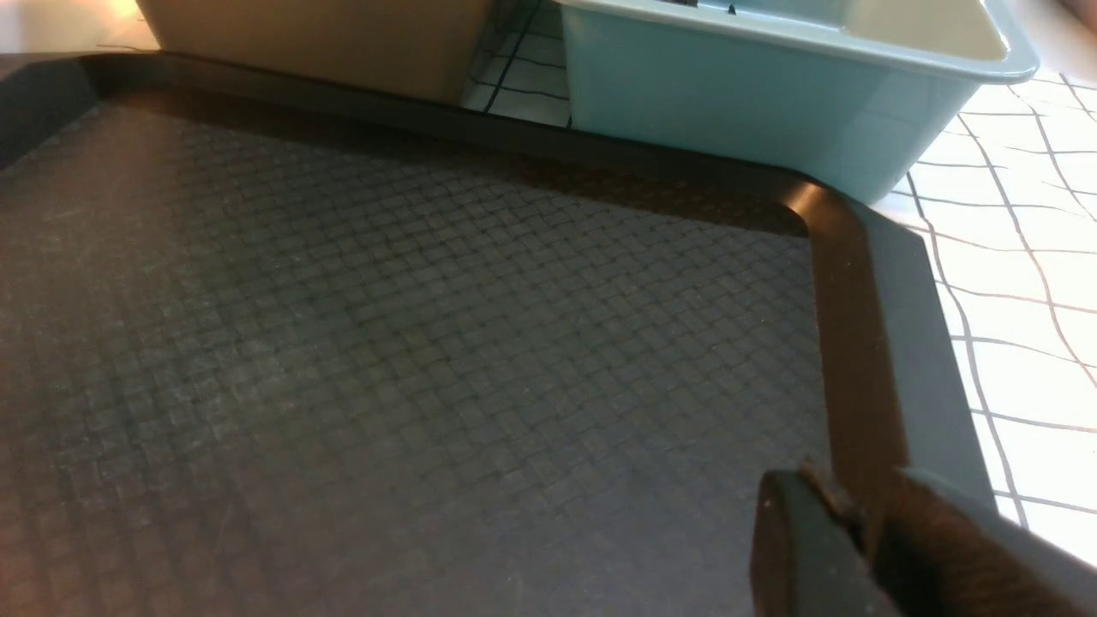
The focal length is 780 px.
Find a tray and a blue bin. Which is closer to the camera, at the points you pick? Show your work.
Tray: pixel (428, 348), depth ≈ 27.2 cm
Blue bin: pixel (817, 86), depth ≈ 32.8 cm
Depths: 27.2 < 32.8
Closer: tray
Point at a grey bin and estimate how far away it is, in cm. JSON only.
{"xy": [401, 48], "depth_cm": 35.6}
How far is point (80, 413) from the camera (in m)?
0.239
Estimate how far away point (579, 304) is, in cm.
29.6
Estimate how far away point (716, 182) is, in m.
0.361
